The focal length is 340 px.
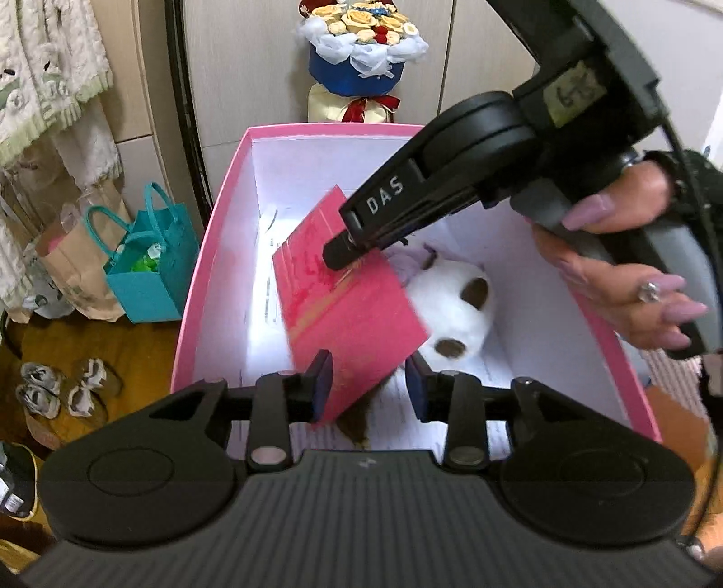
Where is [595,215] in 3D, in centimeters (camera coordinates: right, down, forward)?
(8.1, -2.2, 9.8)

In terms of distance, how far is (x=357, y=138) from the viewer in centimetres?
27.4

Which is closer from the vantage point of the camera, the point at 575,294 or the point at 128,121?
the point at 575,294

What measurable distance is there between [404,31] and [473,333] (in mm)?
619

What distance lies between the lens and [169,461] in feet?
0.165

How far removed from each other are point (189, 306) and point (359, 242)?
78 mm

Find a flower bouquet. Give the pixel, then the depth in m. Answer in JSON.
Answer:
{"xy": [362, 50], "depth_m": 0.509}

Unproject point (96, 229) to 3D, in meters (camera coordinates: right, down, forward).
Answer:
(-0.728, -0.134, 0.696)

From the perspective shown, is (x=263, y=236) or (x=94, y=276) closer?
(x=263, y=236)

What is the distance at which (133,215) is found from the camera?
980 millimetres

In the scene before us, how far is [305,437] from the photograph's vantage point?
0.651ft

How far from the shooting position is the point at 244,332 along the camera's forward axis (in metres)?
0.229

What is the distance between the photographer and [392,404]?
0.218 meters

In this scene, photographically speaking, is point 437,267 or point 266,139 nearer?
point 437,267

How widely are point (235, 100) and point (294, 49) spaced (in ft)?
0.664

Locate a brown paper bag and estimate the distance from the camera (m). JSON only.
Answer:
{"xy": [76, 267], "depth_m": 0.649}

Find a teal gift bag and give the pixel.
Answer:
(148, 267)

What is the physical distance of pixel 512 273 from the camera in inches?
9.35

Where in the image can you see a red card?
(343, 312)

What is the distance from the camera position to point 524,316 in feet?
0.735

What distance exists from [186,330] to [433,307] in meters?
0.136
